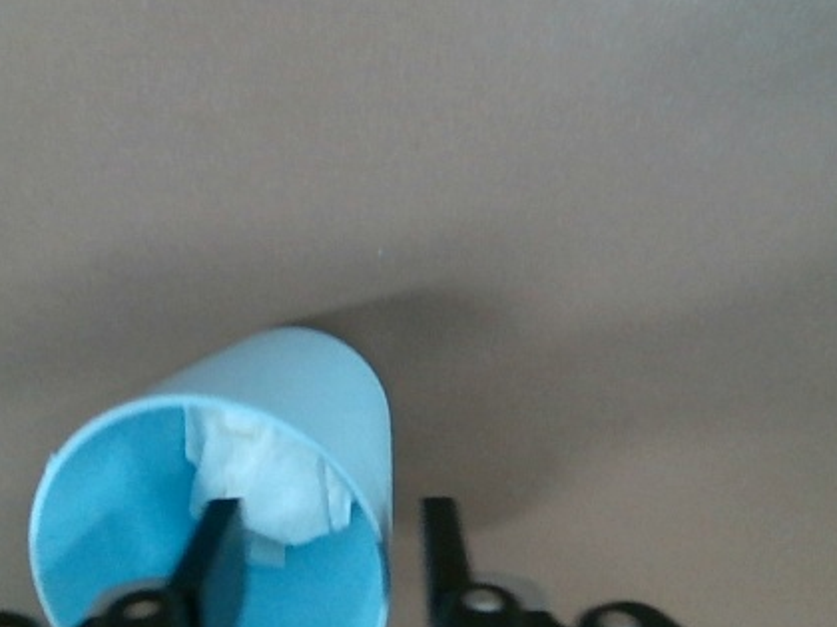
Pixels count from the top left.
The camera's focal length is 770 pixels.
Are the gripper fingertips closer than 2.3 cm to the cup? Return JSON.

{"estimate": false}

